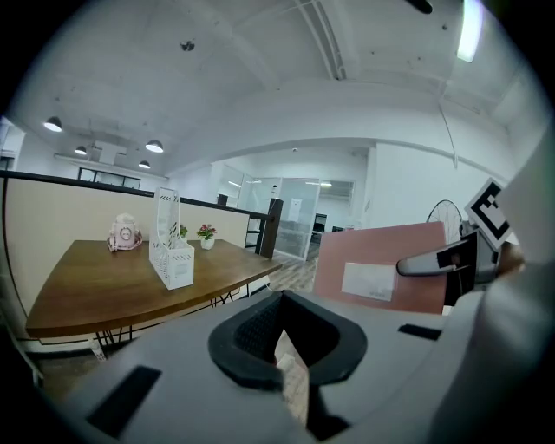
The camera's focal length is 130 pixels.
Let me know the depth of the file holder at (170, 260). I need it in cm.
about 29.6 cm

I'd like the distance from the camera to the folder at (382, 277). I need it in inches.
about 6.7 in

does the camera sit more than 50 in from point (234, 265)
no

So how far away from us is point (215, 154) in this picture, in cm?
about 263.8 cm

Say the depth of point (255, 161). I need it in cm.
about 450.8 cm

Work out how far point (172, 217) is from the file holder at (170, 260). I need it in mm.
about 231 mm

